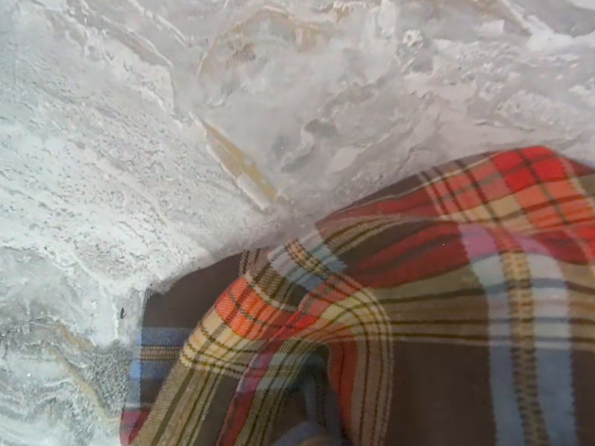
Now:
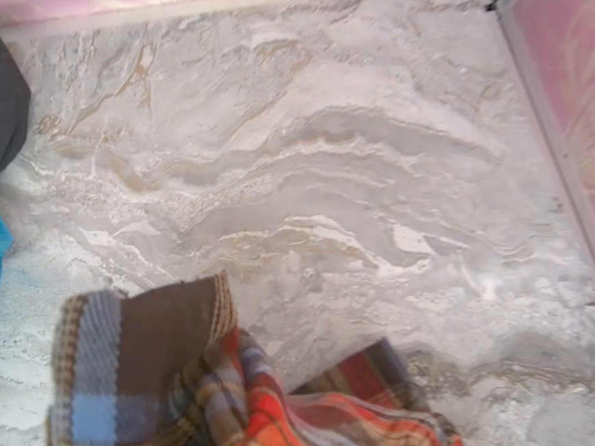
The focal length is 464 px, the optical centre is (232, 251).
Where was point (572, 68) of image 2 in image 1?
out of view
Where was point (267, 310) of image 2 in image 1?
[338, 97]
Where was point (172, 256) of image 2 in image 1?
[185, 0]
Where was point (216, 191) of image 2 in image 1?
out of view
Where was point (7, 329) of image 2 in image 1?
out of view
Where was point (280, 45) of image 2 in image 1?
out of view
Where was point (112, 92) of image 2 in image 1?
out of view
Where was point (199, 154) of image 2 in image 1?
out of view
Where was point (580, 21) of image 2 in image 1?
out of view
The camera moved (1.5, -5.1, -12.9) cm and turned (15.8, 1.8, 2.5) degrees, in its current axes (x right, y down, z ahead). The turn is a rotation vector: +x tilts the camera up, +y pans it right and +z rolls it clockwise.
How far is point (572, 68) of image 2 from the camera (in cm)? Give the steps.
Match in image 1: out of view, so can't triangulate
Depth by eye ≈ 44.5 cm
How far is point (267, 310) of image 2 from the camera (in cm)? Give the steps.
Match in image 1: (338, 97)
Lens distortion: small, but non-square pixels can throw off triangulation
Depth by eye ≈ 36.6 cm
